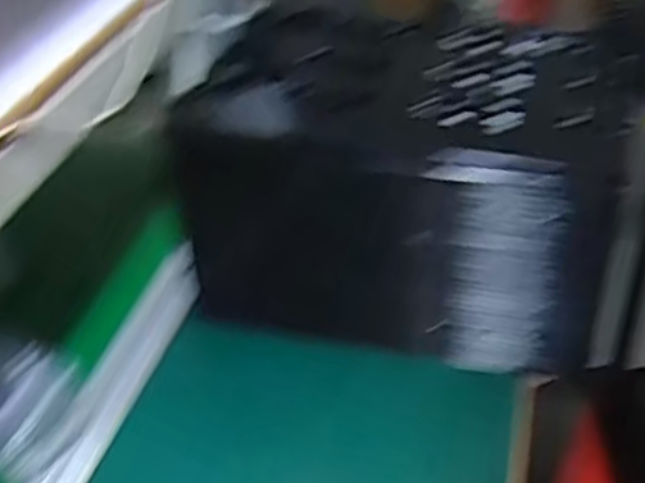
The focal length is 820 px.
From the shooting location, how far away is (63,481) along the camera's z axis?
59.2 centimetres

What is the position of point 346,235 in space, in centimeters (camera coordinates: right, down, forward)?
(2.1, -0.5, 68.2)

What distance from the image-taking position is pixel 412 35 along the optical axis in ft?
2.40

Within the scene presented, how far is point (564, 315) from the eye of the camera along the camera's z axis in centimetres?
60.5

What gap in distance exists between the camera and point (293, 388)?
67.4 cm

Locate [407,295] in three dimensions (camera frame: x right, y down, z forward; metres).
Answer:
(0.074, 0.047, 0.709)

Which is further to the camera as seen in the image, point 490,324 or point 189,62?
point 189,62

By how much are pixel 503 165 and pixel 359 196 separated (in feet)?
0.45

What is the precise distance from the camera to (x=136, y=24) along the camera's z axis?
0.71m

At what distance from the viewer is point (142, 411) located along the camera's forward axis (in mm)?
652

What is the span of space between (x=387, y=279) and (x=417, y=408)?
11.2 centimetres

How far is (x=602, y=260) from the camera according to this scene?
57.4 cm

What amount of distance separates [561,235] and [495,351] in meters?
0.12

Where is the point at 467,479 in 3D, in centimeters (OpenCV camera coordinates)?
(12.1, 19.9, 67.0)

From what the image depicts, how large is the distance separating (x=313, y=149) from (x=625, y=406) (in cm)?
55.9

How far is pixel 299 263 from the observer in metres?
0.72

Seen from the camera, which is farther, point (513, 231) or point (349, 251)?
point (349, 251)

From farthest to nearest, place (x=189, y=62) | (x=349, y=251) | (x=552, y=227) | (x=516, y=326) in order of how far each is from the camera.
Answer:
(x=189, y=62) > (x=349, y=251) > (x=516, y=326) > (x=552, y=227)

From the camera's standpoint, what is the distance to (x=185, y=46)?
31.16 inches

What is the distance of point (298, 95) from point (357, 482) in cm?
31.8

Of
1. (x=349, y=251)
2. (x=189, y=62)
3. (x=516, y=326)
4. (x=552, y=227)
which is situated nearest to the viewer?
(x=552, y=227)

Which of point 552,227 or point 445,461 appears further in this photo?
point 445,461

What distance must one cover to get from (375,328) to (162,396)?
0.20 meters
